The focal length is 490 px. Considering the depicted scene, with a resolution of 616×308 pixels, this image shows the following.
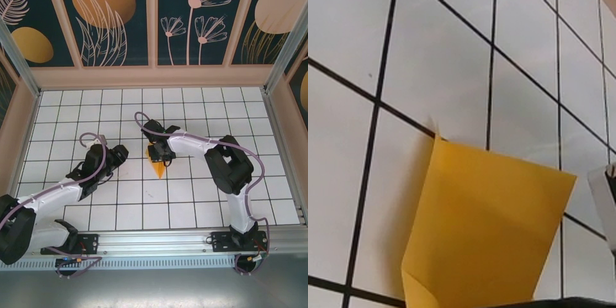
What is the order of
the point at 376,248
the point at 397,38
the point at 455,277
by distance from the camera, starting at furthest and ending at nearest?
the point at 397,38 → the point at 455,277 → the point at 376,248

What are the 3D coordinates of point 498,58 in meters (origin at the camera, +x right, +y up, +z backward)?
(0.026, 0.072, -0.375)

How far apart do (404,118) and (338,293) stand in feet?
0.347

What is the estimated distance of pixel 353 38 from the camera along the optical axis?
25.6 cm

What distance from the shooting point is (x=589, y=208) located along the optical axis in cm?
44.3

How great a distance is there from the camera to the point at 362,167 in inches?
9.48

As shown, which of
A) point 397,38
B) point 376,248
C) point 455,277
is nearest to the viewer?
point 376,248

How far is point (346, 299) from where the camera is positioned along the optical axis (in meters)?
0.215

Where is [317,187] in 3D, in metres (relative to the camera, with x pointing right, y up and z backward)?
(-0.066, -0.015, -0.216)

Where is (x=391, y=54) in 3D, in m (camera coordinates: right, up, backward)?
(-0.041, 0.057, -0.278)

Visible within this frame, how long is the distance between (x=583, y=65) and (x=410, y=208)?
0.310 metres

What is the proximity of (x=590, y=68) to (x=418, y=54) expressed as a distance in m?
0.275

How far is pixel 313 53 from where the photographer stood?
231mm

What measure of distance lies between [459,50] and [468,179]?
0.102 m

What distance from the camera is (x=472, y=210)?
10.65 inches

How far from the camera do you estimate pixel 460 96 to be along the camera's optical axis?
0.323 metres

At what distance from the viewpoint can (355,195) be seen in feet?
0.765

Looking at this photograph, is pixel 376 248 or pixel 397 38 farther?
pixel 397 38

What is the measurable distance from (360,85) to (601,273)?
0.939ft

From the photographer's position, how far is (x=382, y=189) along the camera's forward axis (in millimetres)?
249

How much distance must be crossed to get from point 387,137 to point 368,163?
0.022m

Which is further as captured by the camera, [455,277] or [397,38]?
[397,38]
